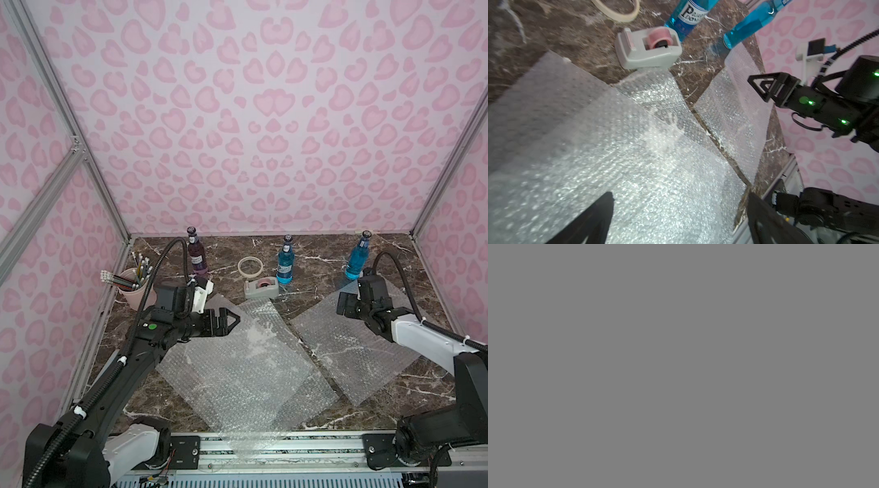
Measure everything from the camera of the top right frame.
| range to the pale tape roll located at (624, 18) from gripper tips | 11.8 in. |
